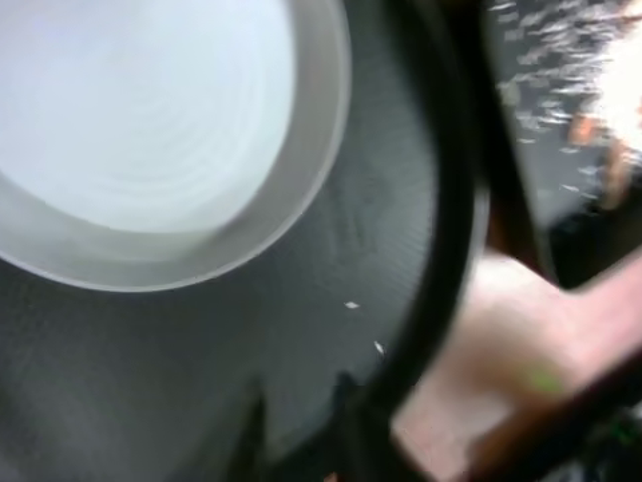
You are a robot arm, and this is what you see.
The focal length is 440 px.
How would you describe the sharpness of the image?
Rather blurry overall.
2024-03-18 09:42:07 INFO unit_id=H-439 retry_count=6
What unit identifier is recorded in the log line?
The recorded unit identifier is H-439.
Which one's nearer, pixel (179, 244) or pixel (571, 435)?
Pixel (179, 244) is in front.
So how far away from us is the large round black tray near (274, 322) in this picture?
Estimated at 9.6 inches.
I want to know how far the pale plate near (115, 121) is from the camera.
The depth is 7.5 inches.
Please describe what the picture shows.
A pale round dish rests on a dark round surface with a raised black rim, beside a dark angular object with bright reflections and a pinkish area.
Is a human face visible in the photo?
No, none is visible.
